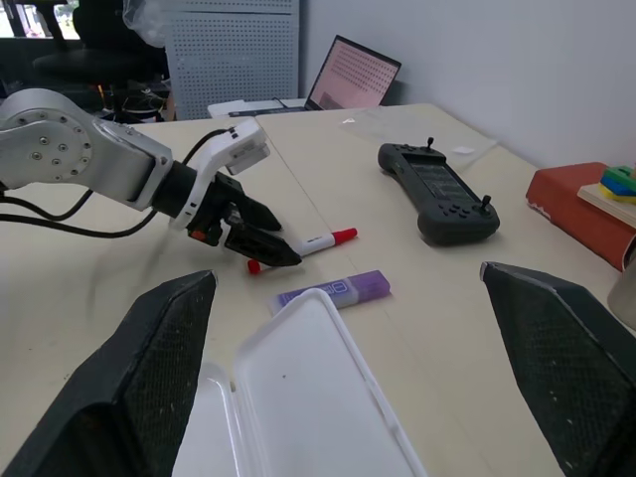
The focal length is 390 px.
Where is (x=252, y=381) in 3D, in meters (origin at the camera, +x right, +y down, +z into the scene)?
(-0.043, 0.098, 0.272)

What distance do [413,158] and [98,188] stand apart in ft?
1.358

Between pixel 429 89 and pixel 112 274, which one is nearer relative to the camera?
pixel 112 274

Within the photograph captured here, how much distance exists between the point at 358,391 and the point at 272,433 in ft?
0.225

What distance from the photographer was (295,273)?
15.49 inches

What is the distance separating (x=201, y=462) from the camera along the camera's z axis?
9.46 inches

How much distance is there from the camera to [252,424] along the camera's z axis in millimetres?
256

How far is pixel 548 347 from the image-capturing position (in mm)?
75

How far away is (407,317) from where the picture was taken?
1.172 ft

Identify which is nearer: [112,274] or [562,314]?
[562,314]

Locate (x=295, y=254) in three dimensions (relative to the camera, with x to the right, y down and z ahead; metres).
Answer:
(-0.019, 0.015, 0.387)

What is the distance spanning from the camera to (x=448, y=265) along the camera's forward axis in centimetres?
42.1

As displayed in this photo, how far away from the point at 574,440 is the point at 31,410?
322 mm

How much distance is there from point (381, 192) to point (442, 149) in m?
0.200

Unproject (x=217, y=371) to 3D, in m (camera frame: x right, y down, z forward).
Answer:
(-0.073, 0.099, 0.293)

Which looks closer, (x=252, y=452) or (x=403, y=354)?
(x=252, y=452)

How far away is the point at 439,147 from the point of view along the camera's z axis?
0.677 meters

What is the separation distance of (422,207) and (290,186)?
18.5 centimetres

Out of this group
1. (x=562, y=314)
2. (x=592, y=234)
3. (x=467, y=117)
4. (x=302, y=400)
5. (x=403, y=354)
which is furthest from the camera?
(x=467, y=117)

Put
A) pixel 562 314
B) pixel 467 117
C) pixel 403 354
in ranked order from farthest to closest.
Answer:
pixel 467 117 → pixel 403 354 → pixel 562 314

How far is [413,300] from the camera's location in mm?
374

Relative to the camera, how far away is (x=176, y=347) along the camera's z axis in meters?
0.075

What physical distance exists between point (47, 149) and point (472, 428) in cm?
37.0
